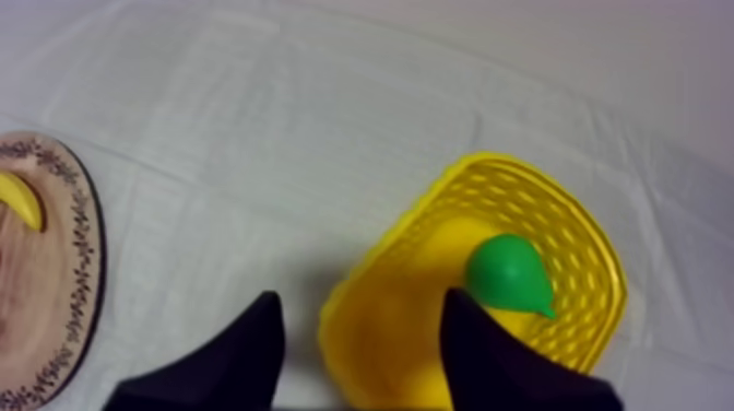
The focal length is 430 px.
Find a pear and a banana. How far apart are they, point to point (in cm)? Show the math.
Pear: pixel (509, 273), depth ≈ 33.1 cm
Banana: pixel (21, 199), depth ≈ 30.3 cm
Offset across the image ≈ 45.6 cm
Depth offset = 33.1 - 30.3 = 2.8 cm
Total distance = √(offset across the image² + depth offset²) = √(45.6² + 2.8²) = 45.7 cm
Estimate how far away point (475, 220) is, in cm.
37.5
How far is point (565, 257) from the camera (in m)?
0.332
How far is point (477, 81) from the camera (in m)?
0.429
